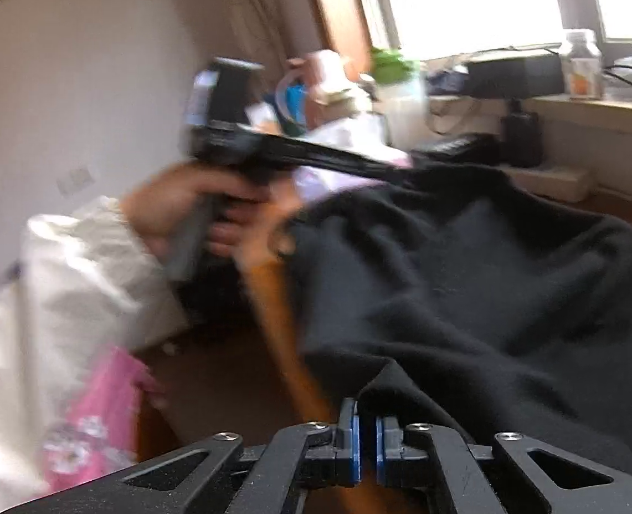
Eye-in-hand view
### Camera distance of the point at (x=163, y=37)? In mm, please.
Roughly 1354 millimetres from the viewpoint.

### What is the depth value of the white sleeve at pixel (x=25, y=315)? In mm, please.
It's roughly 259 millimetres from the lens.

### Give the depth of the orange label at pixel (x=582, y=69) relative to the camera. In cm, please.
Its depth is about 37.3 centimetres.

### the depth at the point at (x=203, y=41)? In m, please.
Somewhere near 1.366 metres.

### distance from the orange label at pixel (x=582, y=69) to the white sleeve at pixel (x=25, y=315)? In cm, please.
It comes to 59.9 centimetres.

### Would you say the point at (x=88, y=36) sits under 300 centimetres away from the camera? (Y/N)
Y.

